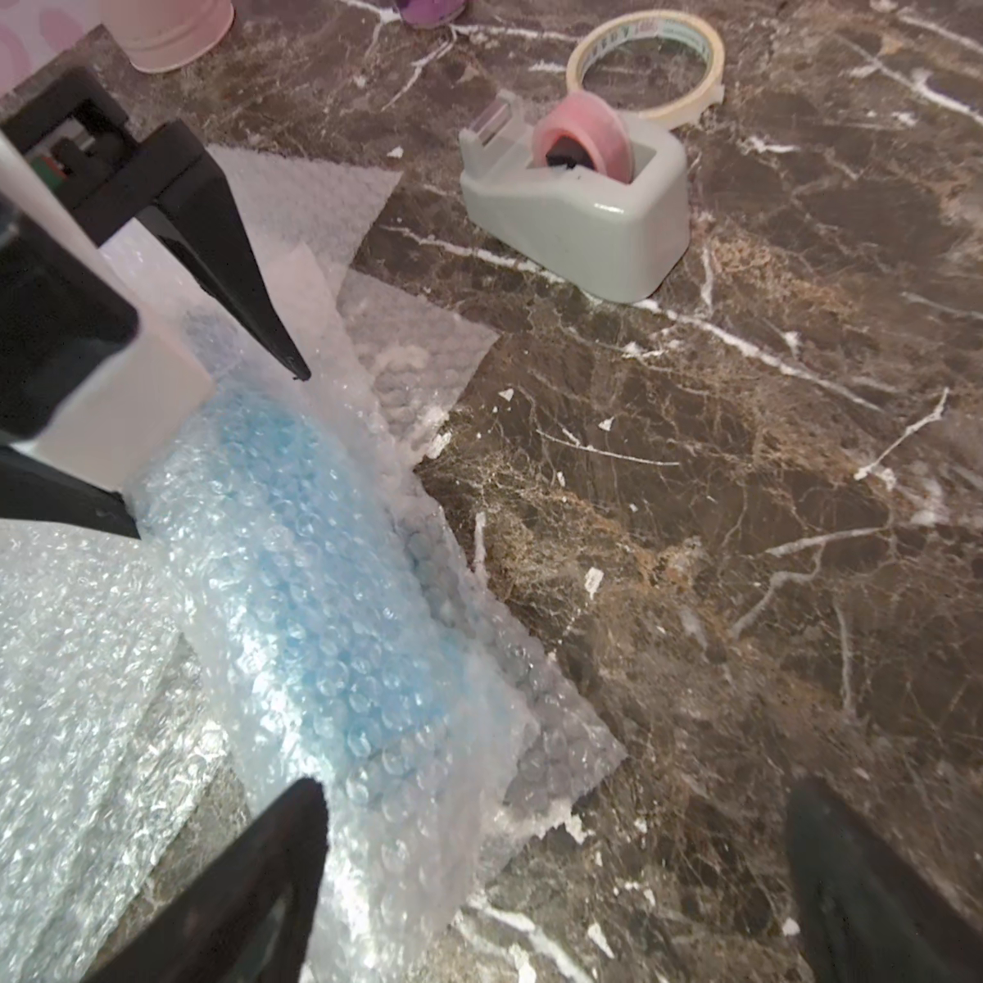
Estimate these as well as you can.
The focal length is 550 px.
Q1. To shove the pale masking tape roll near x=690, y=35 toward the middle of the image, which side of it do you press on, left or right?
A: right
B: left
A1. A

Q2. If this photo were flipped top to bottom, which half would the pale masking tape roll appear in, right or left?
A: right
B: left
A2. A

